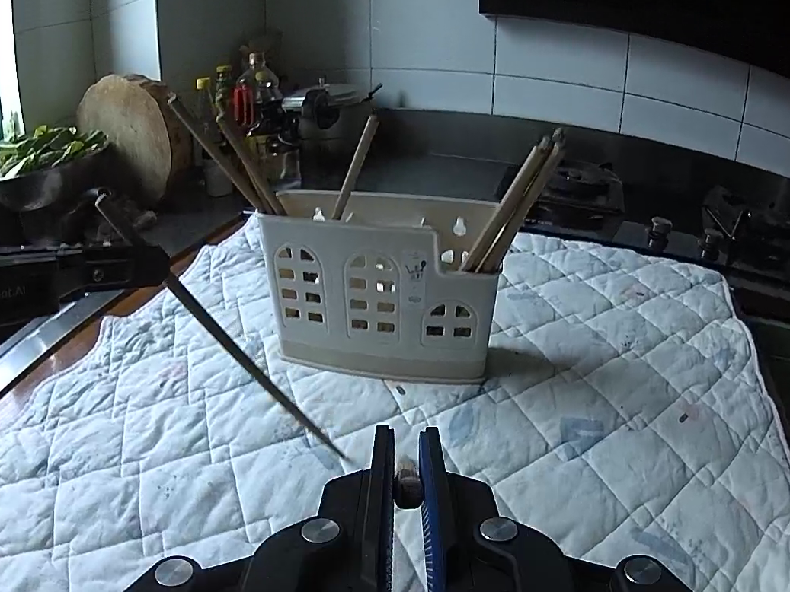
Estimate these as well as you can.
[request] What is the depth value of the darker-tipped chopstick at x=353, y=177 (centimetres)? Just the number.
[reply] 30.9
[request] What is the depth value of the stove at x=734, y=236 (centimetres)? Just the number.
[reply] 75.1
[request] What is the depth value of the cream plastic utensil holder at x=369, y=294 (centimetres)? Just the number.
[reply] 37.0
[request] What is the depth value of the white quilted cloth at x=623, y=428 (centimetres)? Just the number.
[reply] 35.5
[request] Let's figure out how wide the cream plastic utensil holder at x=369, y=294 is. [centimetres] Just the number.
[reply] 18.6
